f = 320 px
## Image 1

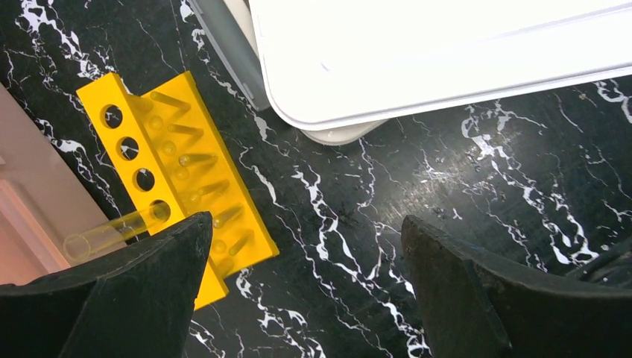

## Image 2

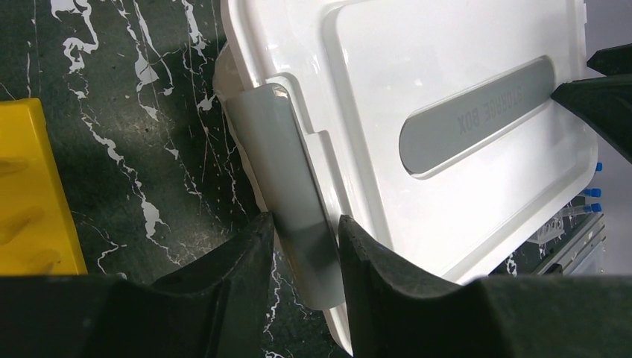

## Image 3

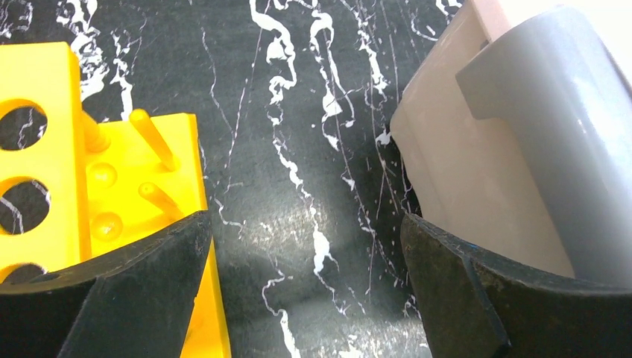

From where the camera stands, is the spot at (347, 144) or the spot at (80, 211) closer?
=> the spot at (80, 211)
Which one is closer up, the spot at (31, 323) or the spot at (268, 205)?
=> the spot at (31, 323)
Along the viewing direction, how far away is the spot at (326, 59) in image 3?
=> 25.9 cm
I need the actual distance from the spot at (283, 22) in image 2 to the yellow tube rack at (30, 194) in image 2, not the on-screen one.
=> 19.4 cm
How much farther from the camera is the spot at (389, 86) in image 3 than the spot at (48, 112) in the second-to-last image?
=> 5.1 cm
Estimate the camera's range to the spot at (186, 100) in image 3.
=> 23.1 cm
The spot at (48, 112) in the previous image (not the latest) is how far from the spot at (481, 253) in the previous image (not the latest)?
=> 29.8 cm
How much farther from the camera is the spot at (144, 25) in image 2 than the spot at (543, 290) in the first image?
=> 17.3 cm
